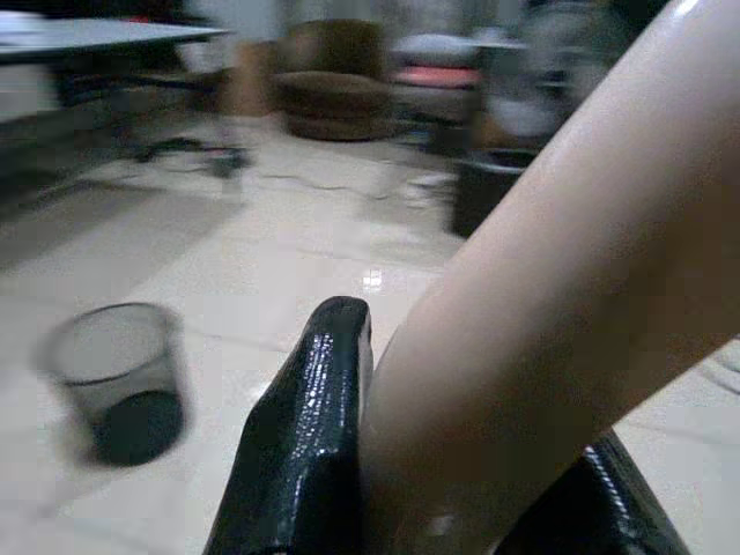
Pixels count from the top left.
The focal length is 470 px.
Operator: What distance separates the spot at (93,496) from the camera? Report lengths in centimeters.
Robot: 85.0 cm
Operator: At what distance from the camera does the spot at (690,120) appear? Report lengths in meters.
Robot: 0.061 m
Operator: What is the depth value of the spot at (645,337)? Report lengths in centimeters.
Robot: 6.3 cm
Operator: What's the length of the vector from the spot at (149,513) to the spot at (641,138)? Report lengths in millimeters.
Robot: 980 mm
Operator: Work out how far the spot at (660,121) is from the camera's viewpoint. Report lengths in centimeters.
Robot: 6.3 cm
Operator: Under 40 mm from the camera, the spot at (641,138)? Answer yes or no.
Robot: no
